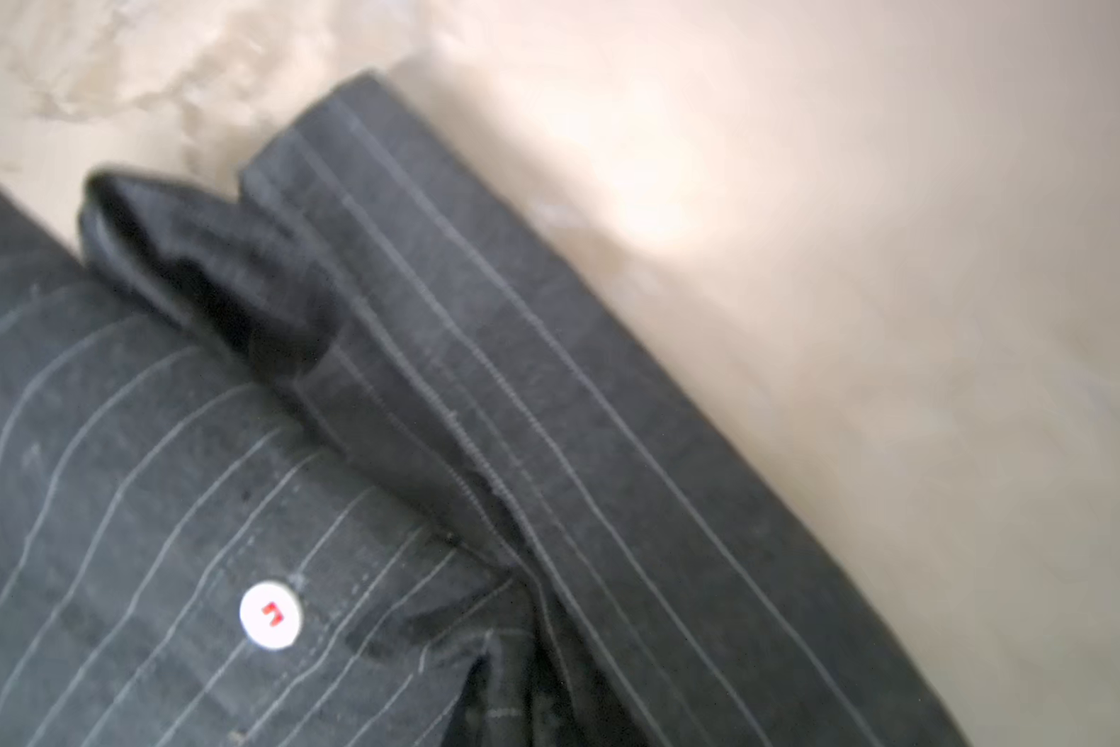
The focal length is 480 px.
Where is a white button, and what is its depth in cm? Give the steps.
Location: (268, 609)
Edges: (270, 581), (270, 649)
Size in the image = 649 - 581 = 68 px
Real size: about 1.3 cm
Distance = focal length * real size / size in the image = 480 * 1.3 / 68 = 9.2 cm
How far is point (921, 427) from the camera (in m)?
0.072
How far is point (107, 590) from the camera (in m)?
0.098
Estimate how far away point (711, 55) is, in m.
0.085
